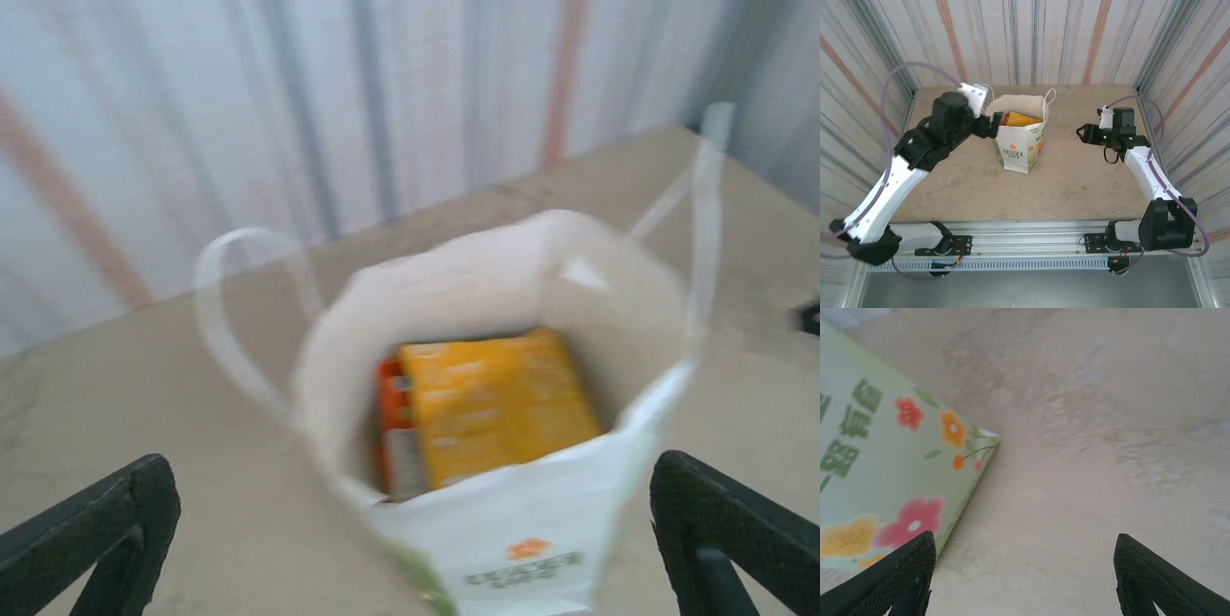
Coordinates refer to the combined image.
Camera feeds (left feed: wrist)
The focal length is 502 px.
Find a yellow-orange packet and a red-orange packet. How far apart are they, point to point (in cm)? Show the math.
Yellow-orange packet: at (494, 405), depth ≈ 35.6 cm
Red-orange packet: at (387, 431), depth ≈ 38.4 cm
Offset in the image plane ≈ 8.1 cm
Depth offset = 38.4 - 35.6 = 2.8 cm
Total distance = √(offset in the image plane² + depth offset²) = √(8.1² + 2.8²) = 8.6 cm
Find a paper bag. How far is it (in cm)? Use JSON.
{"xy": [513, 565], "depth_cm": 30.7}
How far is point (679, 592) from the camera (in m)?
0.09
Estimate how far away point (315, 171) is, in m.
0.61
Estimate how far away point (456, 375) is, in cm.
36.7
